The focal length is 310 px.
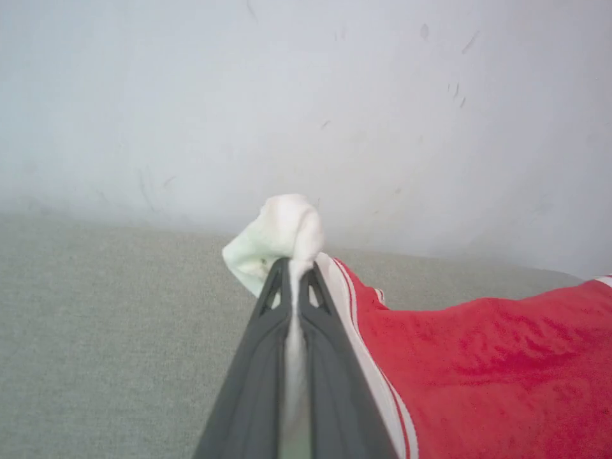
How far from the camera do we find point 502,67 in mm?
394

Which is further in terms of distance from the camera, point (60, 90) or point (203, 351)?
point (60, 90)

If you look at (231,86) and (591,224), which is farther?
(591,224)

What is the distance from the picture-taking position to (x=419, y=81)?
39.7 centimetres

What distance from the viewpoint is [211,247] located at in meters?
0.358

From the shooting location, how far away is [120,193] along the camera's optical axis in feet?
1.505

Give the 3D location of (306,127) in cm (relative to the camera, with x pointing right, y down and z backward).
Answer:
(0.0, -13.8, -42.2)

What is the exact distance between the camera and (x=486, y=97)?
1.374 ft

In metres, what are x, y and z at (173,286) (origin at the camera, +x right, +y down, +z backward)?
(-0.125, 0.054, -0.297)

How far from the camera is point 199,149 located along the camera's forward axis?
1.401 feet

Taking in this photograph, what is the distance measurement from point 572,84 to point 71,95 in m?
0.654

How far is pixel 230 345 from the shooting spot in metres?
0.262

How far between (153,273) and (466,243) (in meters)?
0.550

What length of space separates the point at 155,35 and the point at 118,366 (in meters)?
0.331

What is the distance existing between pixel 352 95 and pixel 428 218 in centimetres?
26.9

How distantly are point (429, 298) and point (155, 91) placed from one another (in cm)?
41.6

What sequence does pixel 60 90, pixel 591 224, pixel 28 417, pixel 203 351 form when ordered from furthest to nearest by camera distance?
1. pixel 591 224
2. pixel 60 90
3. pixel 203 351
4. pixel 28 417

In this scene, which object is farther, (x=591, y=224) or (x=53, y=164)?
(x=591, y=224)

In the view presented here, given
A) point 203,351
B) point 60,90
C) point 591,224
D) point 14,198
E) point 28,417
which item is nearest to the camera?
point 28,417

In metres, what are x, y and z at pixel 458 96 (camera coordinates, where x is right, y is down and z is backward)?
(0.203, -0.178, -0.413)

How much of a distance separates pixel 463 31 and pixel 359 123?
160 mm

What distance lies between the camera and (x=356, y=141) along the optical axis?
0.443 meters

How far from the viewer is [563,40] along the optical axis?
377 mm
